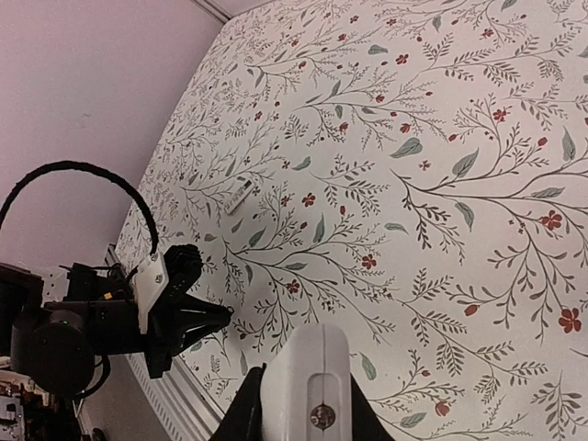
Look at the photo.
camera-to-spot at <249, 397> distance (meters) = 0.073
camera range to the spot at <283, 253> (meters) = 0.346
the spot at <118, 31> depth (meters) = 0.614
